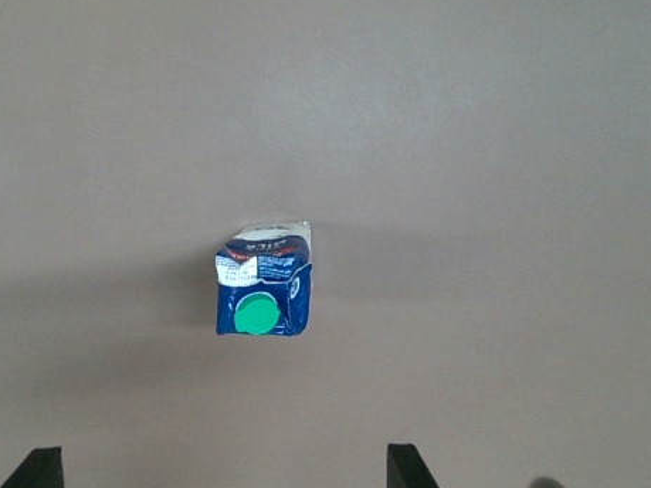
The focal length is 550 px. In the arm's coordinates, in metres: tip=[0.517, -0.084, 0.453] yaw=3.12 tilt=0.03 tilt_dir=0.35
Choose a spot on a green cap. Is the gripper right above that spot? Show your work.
Green cap: pixel (256, 315)
Where the gripper would land: (254, 290)
Offset right in the picture ≈ 0.001 m
Offset up in the picture ≈ -0.019 m
Picture right, in the arm's axes = (cos(yaw), sin(yaw)) = (cos(3.12), sin(3.12)) = (-1.000, 0.022)
Picture up, in the arm's axes = (-sin(yaw), cos(yaw)) = (-0.022, -1.000)
Move = offset right × picture right + offset up × picture up = 0.001 × (-1.000, 0.022) + (-0.019) × (-0.022, -1.000) = (-0.001, 0.019) m
Target = tip + move = (0.517, -0.084) + (-0.001, 0.019) = (0.516, -0.065) m
Distance to move = √((-0.001)² + 0.019²) = 0.019 m
Lined up (within 0.02 m)? 0.019 < 0.02, so yes
